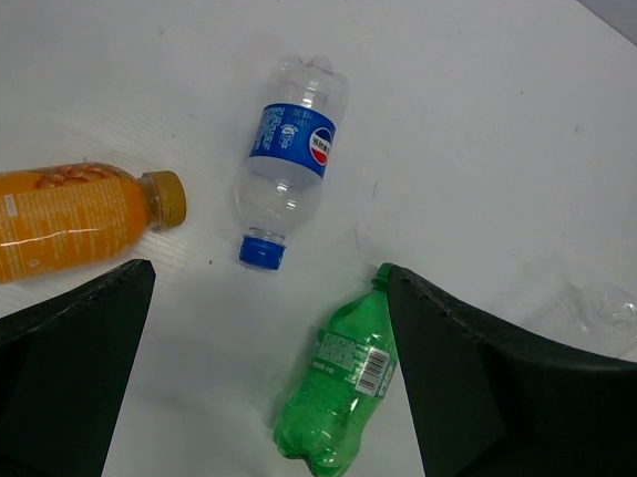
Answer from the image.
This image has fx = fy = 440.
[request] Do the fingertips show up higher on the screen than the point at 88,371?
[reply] Yes.
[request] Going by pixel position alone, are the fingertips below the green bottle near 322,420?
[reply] No.
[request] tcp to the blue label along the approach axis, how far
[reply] Projected onto the approach axis, the distance from the fingertips to the blue label comes to 15.4cm.
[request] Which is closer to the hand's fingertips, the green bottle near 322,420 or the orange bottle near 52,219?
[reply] Between the green bottle near 322,420 and the orange bottle near 52,219, the closer to the fingers is the orange bottle.
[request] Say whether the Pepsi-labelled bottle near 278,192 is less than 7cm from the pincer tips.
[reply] no
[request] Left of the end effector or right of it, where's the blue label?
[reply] Measured against the claw, the blue label lies right.
